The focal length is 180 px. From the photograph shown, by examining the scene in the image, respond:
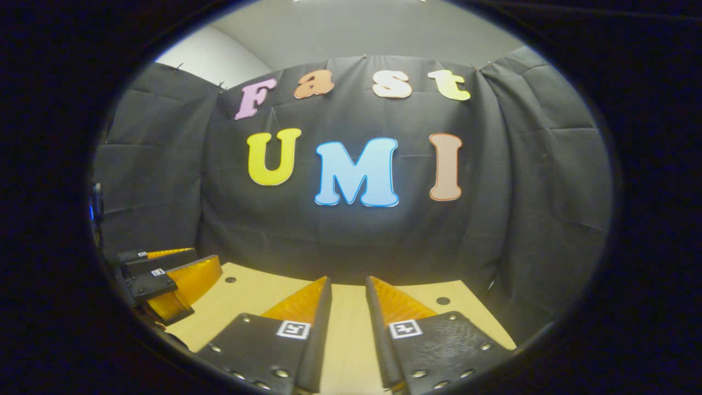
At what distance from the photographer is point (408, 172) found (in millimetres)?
662

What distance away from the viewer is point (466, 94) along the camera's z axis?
0.570 meters

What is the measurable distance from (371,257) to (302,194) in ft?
1.355

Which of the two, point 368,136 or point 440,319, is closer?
point 440,319

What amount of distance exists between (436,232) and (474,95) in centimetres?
81.4

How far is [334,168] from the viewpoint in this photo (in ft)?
2.264

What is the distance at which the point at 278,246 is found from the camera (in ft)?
2.444

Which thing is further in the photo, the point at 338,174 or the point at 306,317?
the point at 338,174

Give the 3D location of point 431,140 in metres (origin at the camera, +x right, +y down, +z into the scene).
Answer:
(0.326, -0.286, 0.634)

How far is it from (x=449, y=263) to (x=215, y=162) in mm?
1341

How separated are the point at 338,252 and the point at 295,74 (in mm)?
1039

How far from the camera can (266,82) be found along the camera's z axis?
67.4 centimetres

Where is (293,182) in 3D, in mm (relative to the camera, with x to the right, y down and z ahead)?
(-249, -95, 719)

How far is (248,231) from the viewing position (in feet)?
2.481

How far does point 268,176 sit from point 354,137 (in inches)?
16.56

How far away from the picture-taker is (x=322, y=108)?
0.681 meters

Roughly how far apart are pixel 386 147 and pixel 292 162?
39.9 cm

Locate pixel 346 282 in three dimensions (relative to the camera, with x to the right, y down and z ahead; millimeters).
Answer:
(-23, 410, 720)

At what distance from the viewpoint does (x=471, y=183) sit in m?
0.628

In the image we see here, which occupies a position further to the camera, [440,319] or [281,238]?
[281,238]

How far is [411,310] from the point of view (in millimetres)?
81
